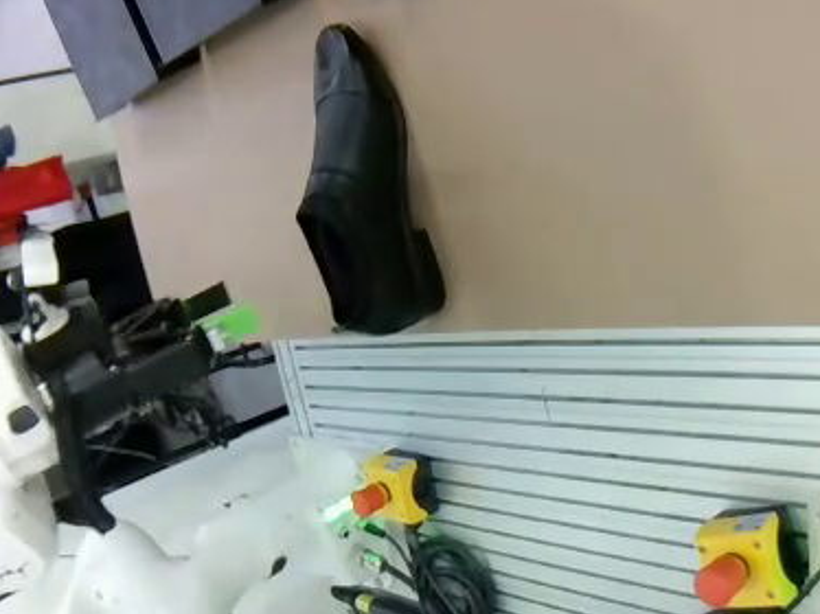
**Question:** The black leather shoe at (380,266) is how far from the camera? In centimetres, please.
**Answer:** 64.3 cm

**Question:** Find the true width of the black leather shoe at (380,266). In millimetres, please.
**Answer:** 88 mm

